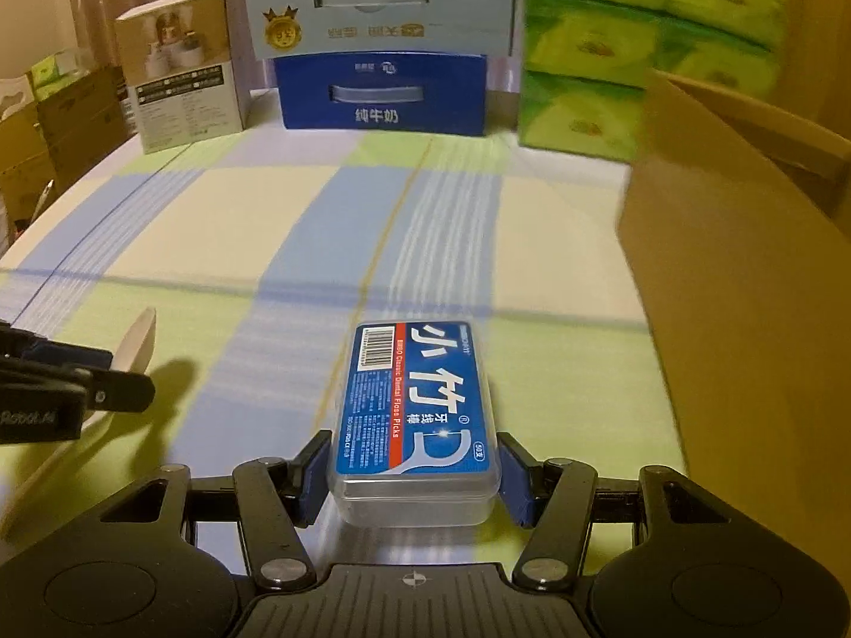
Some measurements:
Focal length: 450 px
Question: Suppose the image were accidentally flipped top-to-bottom. On which side of centre would the cardboard box at [178, 45] then be, right or left?
Answer: left

Question: If one arm comes in from the left edge of the photo and another from the right, which arm is farther from the cardboard box at [178, 45], left or right?
Answer: right

